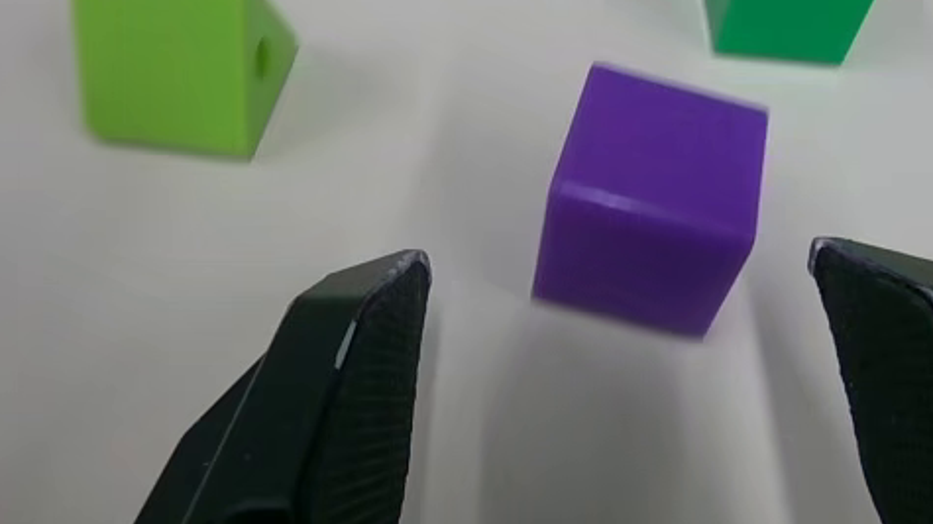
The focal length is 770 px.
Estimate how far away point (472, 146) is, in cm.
15.3
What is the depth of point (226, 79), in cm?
13.6
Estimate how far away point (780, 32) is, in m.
0.177
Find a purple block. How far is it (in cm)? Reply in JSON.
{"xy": [653, 199], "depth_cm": 11.1}
